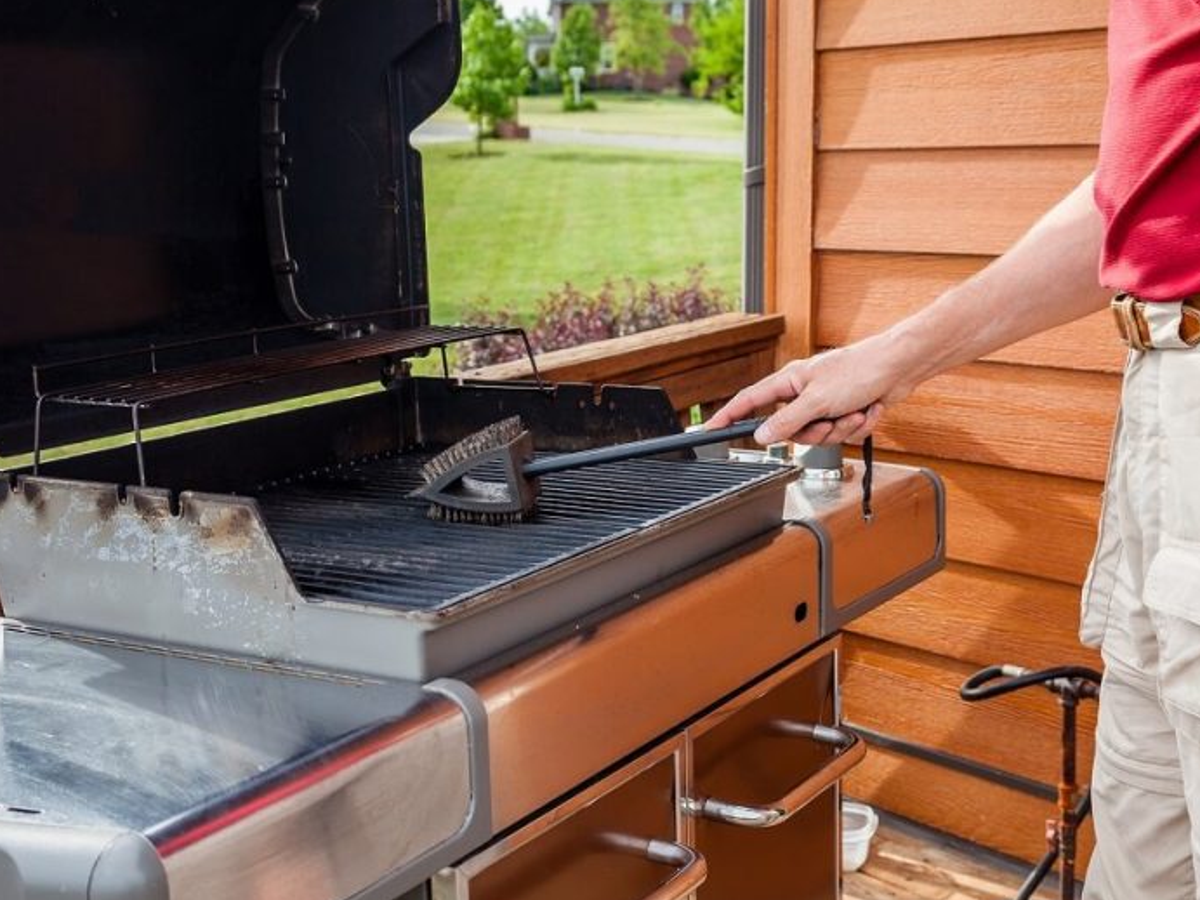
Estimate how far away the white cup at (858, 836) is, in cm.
276.6
